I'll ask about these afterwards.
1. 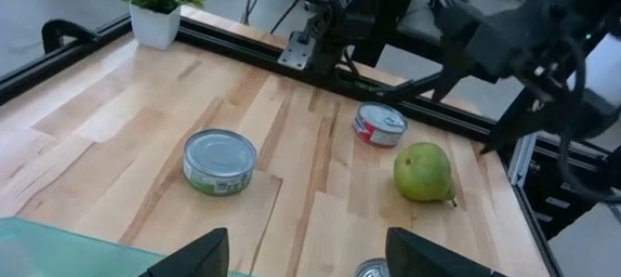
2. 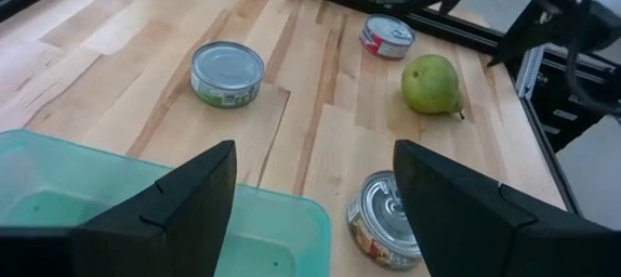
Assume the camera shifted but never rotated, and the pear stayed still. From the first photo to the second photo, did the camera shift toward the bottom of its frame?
yes
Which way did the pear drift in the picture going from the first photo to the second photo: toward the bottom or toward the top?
toward the top
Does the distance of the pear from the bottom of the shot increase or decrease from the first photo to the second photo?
increase
